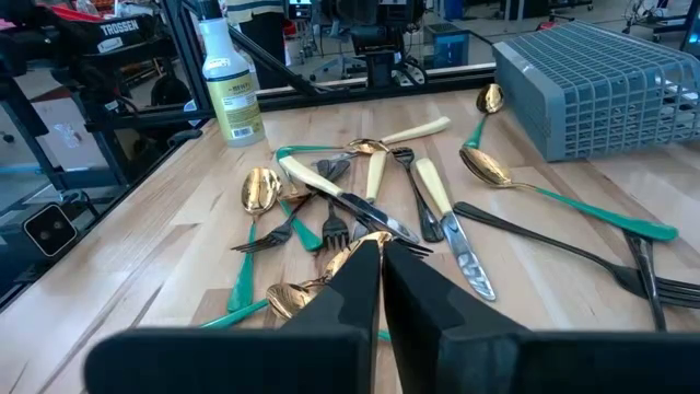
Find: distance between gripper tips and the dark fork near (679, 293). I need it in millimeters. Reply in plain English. The separation between the fingertips and the dark fork near (679, 293) measures 258 mm.
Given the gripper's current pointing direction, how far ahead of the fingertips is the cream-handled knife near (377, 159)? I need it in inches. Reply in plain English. In the pointing direction, the distance still to close between the jaws and the cream-handled knife near (377, 159) is 13.5 in.
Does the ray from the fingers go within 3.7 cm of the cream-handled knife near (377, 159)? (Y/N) N.
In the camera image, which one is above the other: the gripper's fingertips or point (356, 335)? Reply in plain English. The gripper's fingertips appear above point (356, 335) in the camera image.
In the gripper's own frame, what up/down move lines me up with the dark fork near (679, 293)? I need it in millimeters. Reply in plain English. The TCP, moving up or down in the gripper's own frame to center on the dark fork near (679, 293), needs to go 93 mm down.
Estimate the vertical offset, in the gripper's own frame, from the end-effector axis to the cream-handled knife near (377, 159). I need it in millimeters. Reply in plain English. The gripper's vertical error to the cream-handled knife near (377, 159), expressed in its own frame, is 62 mm down.
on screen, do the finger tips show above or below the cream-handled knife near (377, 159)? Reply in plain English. The finger tips appear below the cream-handled knife near (377, 159) in the image.
